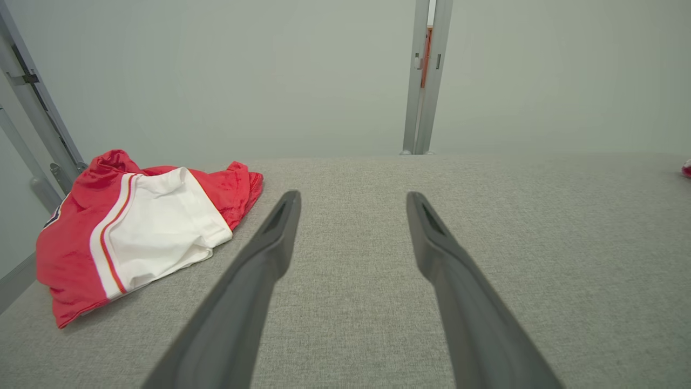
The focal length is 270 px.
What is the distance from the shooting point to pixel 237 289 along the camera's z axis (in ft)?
0.20

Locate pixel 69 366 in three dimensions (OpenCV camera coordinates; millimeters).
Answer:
(-205, 135, 180)

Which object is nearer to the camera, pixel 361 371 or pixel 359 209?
pixel 361 371

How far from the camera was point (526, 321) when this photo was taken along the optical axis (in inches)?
7.85

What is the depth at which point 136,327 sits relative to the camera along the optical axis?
0.671ft

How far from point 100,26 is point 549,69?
43.67 inches

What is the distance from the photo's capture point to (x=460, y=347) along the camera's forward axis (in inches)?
2.45

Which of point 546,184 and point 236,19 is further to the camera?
point 236,19

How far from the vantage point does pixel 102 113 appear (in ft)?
2.32

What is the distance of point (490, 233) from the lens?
27.6 centimetres

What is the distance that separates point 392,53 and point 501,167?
15.55 inches

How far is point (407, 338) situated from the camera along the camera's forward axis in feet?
0.63

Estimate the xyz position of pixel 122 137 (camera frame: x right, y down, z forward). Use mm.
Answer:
(-644, -138, 743)

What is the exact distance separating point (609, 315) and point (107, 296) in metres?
0.41

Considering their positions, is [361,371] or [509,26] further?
[509,26]

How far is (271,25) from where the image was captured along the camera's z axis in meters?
0.61

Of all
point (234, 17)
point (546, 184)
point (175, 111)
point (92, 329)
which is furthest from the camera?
point (175, 111)

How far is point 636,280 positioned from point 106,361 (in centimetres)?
44.3

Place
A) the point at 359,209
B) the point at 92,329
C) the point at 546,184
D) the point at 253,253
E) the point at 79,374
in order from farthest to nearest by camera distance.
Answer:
the point at 546,184, the point at 359,209, the point at 92,329, the point at 79,374, the point at 253,253

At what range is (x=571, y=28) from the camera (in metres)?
0.60

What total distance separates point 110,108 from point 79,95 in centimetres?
8.4

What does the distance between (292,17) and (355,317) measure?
0.64 meters

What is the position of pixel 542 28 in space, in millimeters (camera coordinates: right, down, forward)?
(467, -370, 603)
